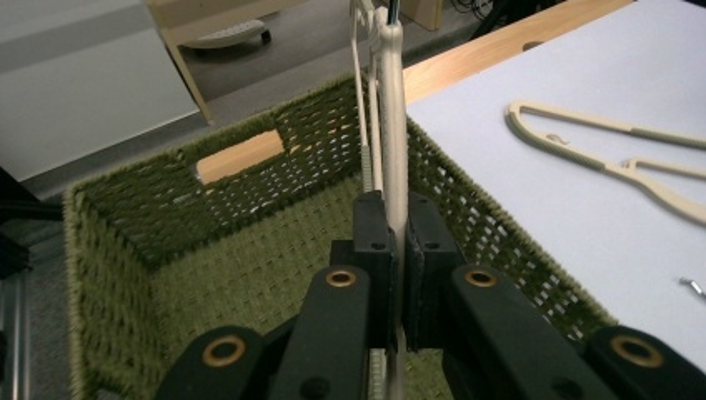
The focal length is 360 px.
1. Less than 290 millimetres between the lens and pixel (465, 120)?
No
2. Measure the straight-line distance from pixel (27, 37) to pixel (277, 79). Roughly is fine. Answer in a sentence.
The distance separating pixel (27, 37) and pixel (277, 79) is roughly 836 millimetres.
3. Need depth of pixel (560, 307) from the camera. Roughly is fine. Answer in a sentence.
The distance from the camera to pixel (560, 307) is 211 millimetres.
